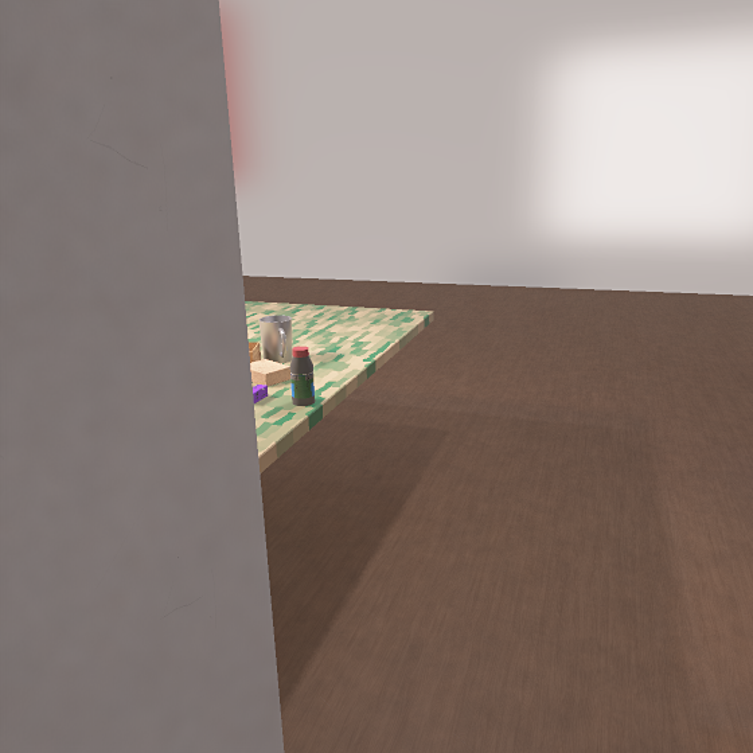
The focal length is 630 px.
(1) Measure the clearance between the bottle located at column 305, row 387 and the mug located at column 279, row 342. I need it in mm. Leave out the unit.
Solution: 206
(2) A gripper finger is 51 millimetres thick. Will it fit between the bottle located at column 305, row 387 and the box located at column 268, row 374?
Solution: Yes
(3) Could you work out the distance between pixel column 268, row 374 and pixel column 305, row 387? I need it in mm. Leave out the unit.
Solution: 146
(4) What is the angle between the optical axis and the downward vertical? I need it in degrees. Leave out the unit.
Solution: 72
